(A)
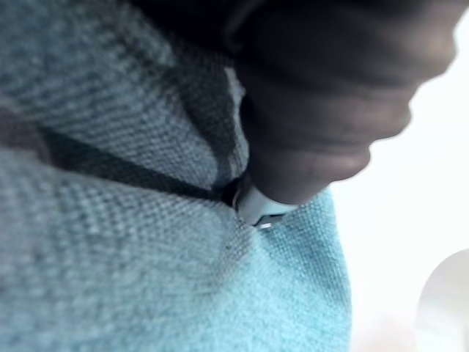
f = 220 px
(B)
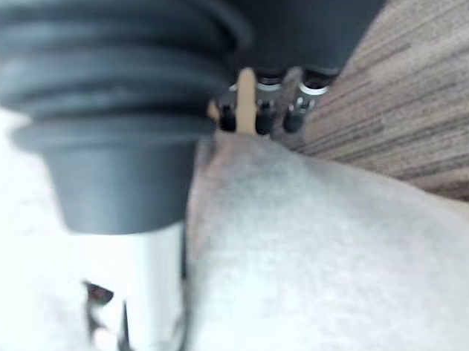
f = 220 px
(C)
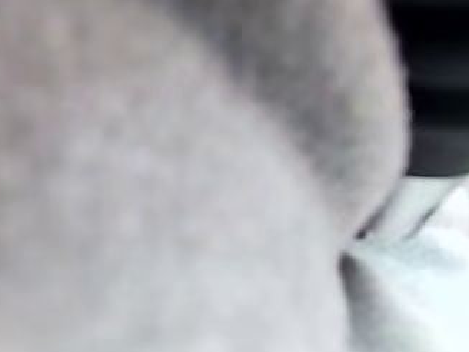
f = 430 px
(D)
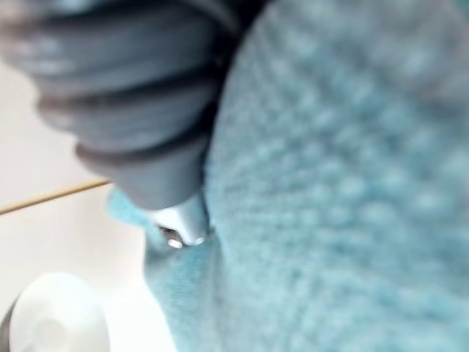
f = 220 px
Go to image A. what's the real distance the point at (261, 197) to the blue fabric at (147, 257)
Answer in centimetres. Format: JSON {"answer_cm": 4.5}
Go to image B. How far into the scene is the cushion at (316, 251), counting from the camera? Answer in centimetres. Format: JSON {"answer_cm": 8.8}
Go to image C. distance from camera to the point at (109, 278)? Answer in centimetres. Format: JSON {"answer_cm": 6.4}
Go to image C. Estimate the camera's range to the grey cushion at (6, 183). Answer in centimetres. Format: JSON {"answer_cm": 4.1}
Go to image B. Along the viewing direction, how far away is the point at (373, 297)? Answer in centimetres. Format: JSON {"answer_cm": 8.4}
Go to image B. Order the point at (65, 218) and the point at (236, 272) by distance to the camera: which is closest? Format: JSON {"answer": "point at (65, 218)"}
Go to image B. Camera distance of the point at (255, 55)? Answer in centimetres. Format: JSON {"answer_cm": 7.5}
